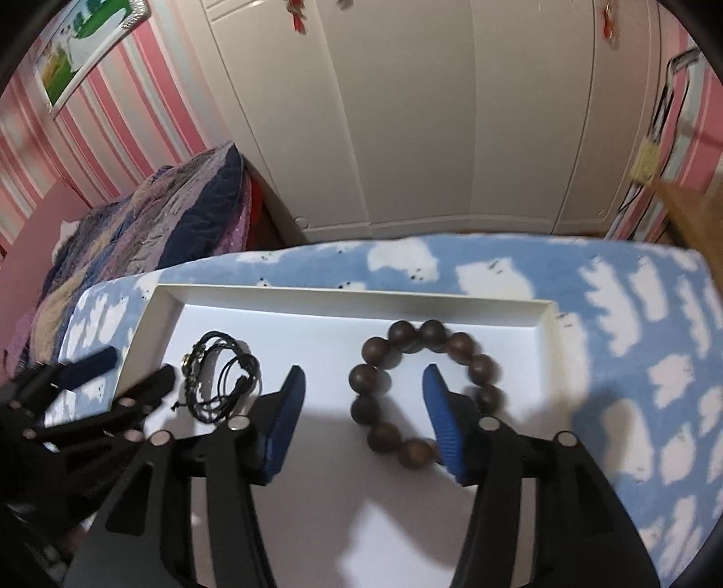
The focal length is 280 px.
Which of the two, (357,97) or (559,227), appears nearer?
(357,97)

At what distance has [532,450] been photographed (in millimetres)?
64

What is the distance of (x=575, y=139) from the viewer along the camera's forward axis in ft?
2.02

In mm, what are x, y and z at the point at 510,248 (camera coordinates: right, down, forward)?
(126, -41, 209)

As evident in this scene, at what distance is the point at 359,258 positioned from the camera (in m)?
0.23

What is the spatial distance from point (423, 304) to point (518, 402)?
0.296 ft

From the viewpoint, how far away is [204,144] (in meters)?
1.31

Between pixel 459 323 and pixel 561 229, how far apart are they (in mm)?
1169

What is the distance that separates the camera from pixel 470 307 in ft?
0.54

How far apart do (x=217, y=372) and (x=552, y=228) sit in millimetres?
1262

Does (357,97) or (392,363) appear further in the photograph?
(357,97)

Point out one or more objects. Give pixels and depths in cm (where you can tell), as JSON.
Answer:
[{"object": "white shallow tray", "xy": [149, 312], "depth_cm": 20.4}, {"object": "brown wooden bead bracelet", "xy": [420, 389]}, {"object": "cloud-print cloth", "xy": [655, 362]}, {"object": "metal charm", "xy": [222, 380], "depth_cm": 18.9}]

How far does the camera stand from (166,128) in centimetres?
115.9

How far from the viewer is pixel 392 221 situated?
1.07m

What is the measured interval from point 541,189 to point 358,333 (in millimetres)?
1022

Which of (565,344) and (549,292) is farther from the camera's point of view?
(549,292)

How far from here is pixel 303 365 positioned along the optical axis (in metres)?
0.19

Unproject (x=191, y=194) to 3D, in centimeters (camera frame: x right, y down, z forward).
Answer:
(-60.1, -36.5, 80.4)
